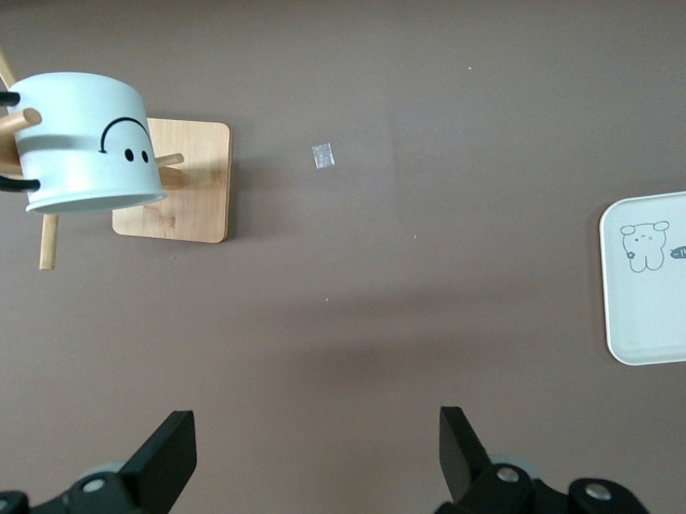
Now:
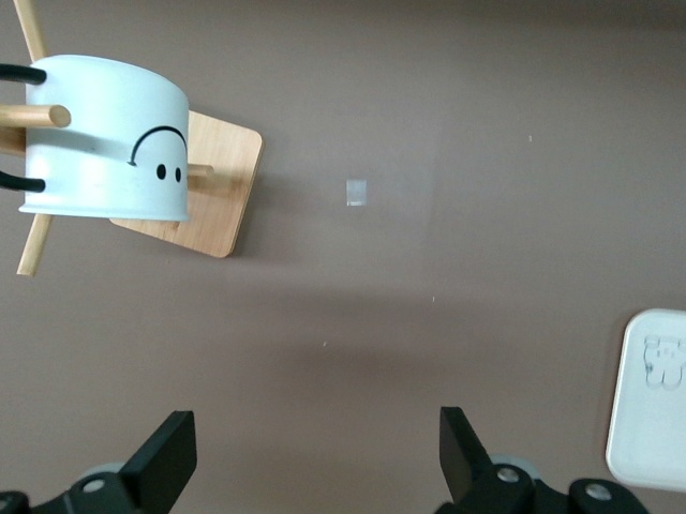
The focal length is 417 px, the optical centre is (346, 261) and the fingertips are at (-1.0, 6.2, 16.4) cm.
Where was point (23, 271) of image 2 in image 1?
[43, 266]
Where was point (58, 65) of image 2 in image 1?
[27, 86]
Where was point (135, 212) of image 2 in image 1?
[115, 190]
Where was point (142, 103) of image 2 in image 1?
[100, 101]
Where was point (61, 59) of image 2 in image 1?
[29, 80]
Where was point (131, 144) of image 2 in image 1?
[98, 135]
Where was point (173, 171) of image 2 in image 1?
[139, 154]
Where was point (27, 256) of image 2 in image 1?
[44, 253]
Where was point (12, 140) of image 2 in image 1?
[9, 157]
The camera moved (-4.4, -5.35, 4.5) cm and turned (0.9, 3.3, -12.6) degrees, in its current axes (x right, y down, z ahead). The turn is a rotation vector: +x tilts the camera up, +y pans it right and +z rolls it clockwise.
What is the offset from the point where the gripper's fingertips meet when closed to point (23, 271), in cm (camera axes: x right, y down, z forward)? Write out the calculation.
Same point in image 1: (43, 266)
Lens distortion: small
Corrected for the turn = (43, 266) rotated by (-0.9, -3.3, 12.6) degrees = (11, 201)
Disparity in y = 201 − 271 = -70 px
Pixels from centre = 201 − 261 = -60 px
Depth = (focal length × move down − pixels from centre × move ahead) / disparity = (417 × (-5.35) − (-60) × 4.5) / (-70) = (-2230.95 − (-270)) / (-70) = -1960.95 / (-70) = 28.0 cm
Right of the camera ≈ -22.0 cm
Down from the camera ≈ 0.7 cm
Offset = (right, down, depth) − fingertips = (-22.0, 0.7, 28.0) − (-1.0, 6.2, 16.4) = (-21.0, -5.5, 11.6) cm
Between the fingers? no
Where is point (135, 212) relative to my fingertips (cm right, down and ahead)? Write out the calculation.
Same point in image 1: (115, 190)
Lens distortion: small
Corrected for the turn = (115, 190) rotated by (-0.9, -3.3, 12.6) degrees = (105, 142)
Disparity in y = 142 − 212 = -70 px
Pixels from centre = 142 − 261 = -119 px
Depth = (focal length × move down − pixels from centre × move ahead) / disparity = (417 × (-5.35) − (-119) × 4.5) / (-70) = (-2230.95 − (-535.5)) / (-70) = -1695.45 / (-70) = 24.2 cm
Right of the camera = (x − centre x) × depth / focal length = (135 − 346) × 24.2 / 417 = -12.2 cm
Down from the camera = (y − centre y) × depth / focal length = (212 − 261) × 24.2 / 417 = -2.8 cm
Offset = (right, down, depth) − fingertips = (-12.2, -2.8, 24.2) − (-1.0, 6.2, 16.4) = (-11.2, -9.0, 7.8) cm
Between the fingers? no
